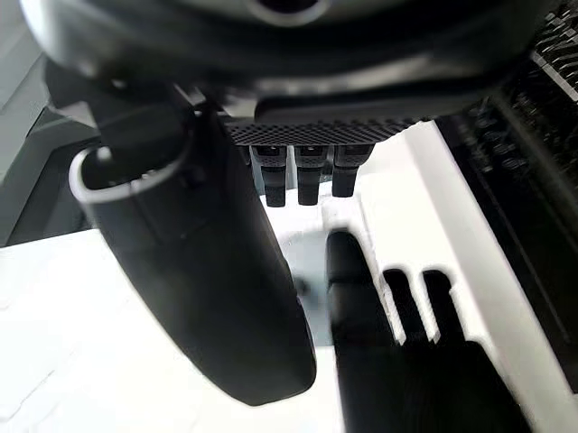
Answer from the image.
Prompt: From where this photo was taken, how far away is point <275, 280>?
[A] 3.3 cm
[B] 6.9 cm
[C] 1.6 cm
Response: B

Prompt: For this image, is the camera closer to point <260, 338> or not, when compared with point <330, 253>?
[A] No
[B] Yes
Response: B

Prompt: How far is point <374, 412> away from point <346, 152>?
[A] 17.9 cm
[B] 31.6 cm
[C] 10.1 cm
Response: C

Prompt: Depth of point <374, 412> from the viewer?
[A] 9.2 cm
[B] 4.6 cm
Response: A

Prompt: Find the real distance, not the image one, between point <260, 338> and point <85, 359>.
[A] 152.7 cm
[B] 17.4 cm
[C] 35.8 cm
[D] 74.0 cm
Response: D

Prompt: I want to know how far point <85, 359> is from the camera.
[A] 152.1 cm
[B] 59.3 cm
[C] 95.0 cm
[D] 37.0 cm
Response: B

